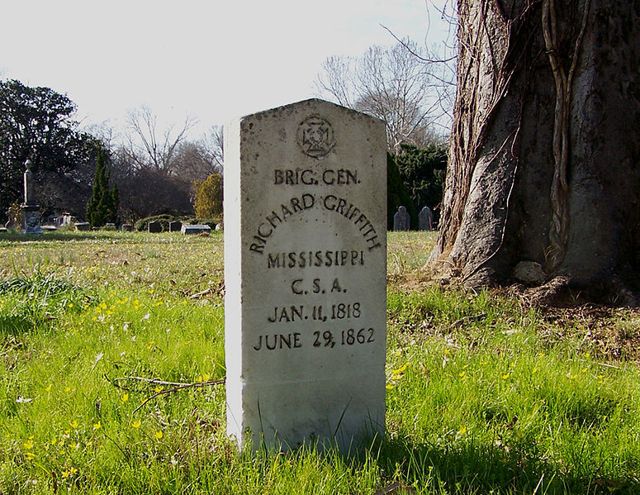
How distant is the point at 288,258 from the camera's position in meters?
2.67

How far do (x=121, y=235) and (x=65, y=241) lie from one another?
10.2 ft

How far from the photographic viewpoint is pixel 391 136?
41.9 m

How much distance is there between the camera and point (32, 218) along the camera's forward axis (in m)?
21.8

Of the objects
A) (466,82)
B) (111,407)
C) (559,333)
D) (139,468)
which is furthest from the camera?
(466,82)

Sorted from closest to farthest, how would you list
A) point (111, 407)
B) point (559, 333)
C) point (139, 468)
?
point (139, 468), point (111, 407), point (559, 333)

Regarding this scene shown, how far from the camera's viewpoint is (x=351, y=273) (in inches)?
110

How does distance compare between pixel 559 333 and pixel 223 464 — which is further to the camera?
pixel 559 333

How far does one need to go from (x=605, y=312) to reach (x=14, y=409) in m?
4.34

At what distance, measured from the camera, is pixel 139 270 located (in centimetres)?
775

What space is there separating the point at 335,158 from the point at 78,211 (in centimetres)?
3612

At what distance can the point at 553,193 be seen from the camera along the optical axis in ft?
16.9

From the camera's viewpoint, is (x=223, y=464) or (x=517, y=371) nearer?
(x=223, y=464)

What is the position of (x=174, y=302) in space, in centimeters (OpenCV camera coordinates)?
(-137, 51, 559)

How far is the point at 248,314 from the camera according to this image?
2.61 metres

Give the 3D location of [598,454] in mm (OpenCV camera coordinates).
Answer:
(1237, 918, 2633)

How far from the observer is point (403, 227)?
2184 cm

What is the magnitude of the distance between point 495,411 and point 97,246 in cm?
1194

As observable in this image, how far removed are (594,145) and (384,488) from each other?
3.89 metres

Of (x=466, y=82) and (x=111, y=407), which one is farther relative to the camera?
(x=466, y=82)

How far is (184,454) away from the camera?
8.43 ft

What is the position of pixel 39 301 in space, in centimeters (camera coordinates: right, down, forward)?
(-250, 48, 527)

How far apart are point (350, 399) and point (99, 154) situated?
31281mm
